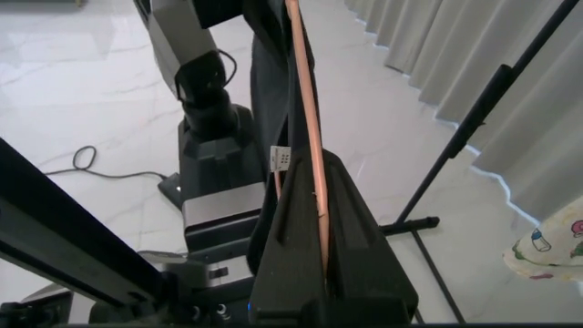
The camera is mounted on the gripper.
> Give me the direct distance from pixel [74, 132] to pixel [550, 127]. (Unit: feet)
About 6.9 ft
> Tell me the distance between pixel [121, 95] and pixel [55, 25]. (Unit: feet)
About 3.7 ft
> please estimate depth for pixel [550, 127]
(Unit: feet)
About 3.8 ft
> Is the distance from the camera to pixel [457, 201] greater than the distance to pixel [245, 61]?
No
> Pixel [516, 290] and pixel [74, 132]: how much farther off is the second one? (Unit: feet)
About 1.0 ft
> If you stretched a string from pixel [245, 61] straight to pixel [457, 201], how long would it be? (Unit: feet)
About 4.8 ft
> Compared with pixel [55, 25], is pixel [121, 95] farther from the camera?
No
